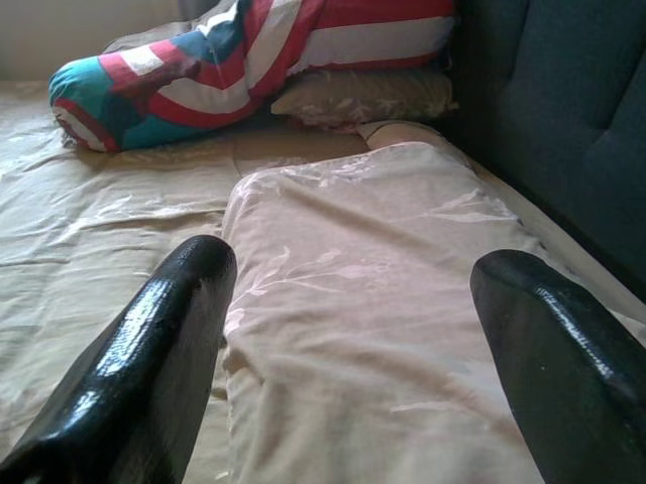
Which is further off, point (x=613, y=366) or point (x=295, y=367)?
point (x=295, y=367)

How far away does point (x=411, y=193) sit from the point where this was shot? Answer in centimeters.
55.2 centimeters

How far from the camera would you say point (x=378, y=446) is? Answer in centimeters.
28.0 centimeters

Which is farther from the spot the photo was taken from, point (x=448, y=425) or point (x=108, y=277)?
point (x=108, y=277)

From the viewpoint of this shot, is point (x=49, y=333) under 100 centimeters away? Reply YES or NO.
YES

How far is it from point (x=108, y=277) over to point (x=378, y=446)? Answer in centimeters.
47.8 centimeters

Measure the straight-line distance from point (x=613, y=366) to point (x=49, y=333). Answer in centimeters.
59.4 centimeters

